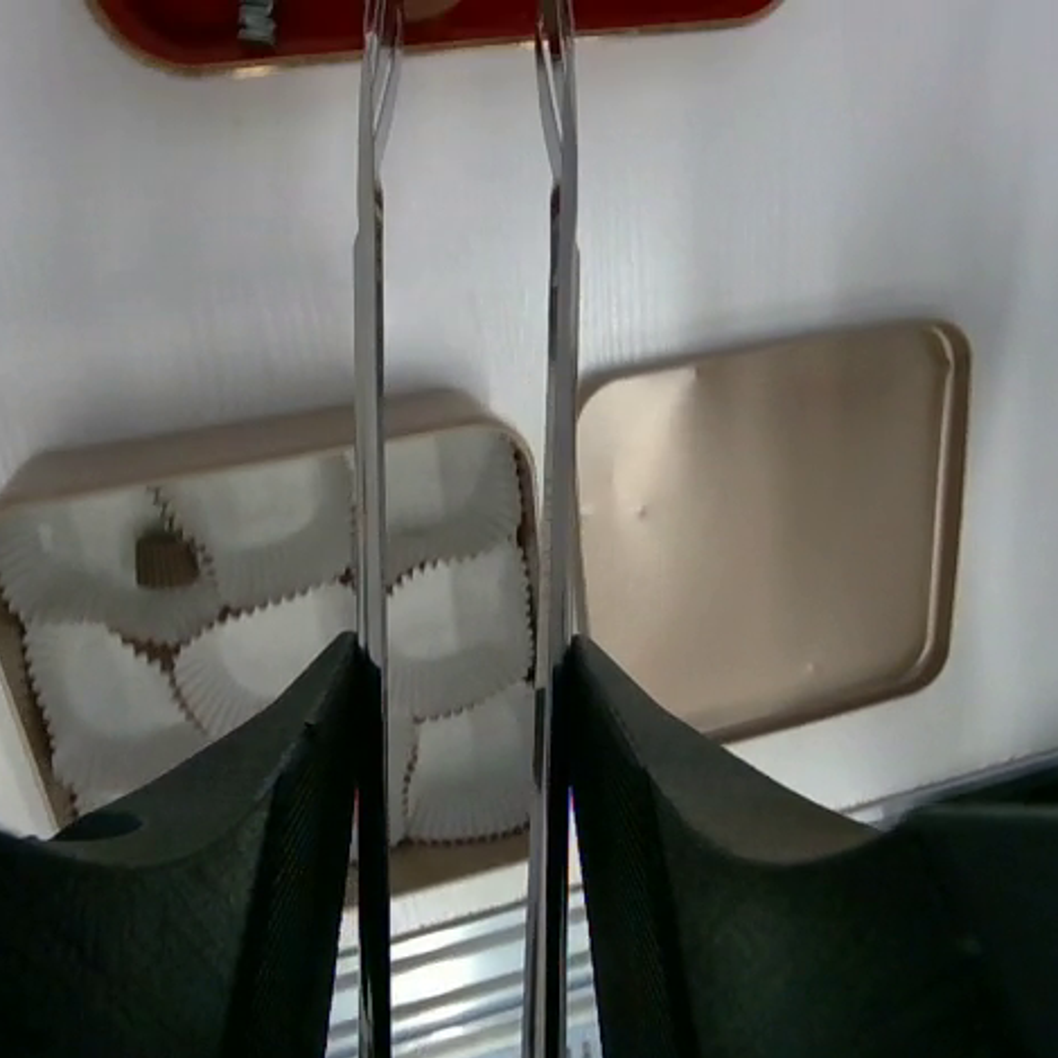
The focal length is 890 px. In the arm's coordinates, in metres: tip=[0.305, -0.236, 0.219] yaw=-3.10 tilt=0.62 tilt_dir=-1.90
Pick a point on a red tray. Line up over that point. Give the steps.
Red tray: at (192, 34)
Going straight down, the gripper lands at: (342, 449)
Error right in the image ~ -0.041 m
Error up in the image ~ 0.133 m
Image right, in the arm's axes = (cos(yaw), sin(yaw)) = (cos(-3.10), sin(-3.10)) = (-0.999, -0.042)
Image up, in the arm's axes = (-sin(yaw), cos(yaw)) = (0.042, -0.999)
Move = error right * image right + error up * image up = -0.041 * (-0.999, -0.042) + 0.133 * (0.042, -0.999) = (0.047, -0.131) m
Target = tip + move = (0.305, -0.236) + (0.047, -0.131) = (0.352, -0.367) m
Distance to move = sqrt(0.047**2 + (-0.131)**2) = 0.139 m
Lined up already (within 0.02 m)? 0.139 >= 0.02, so no
